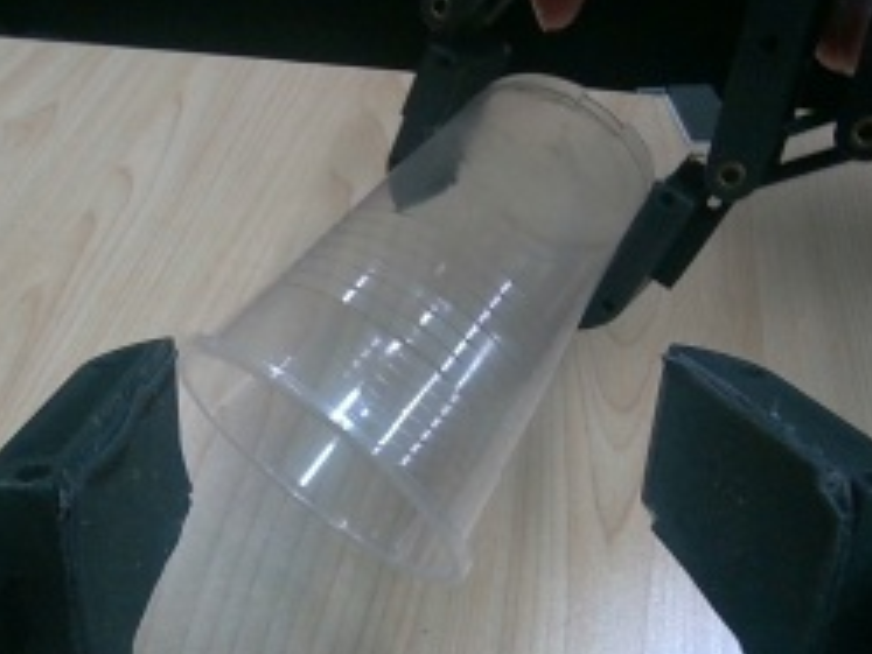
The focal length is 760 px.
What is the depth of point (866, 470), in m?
0.07
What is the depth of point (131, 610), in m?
0.09
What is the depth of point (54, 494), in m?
0.07
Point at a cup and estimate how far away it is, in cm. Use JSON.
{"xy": [369, 379], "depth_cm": 12.4}
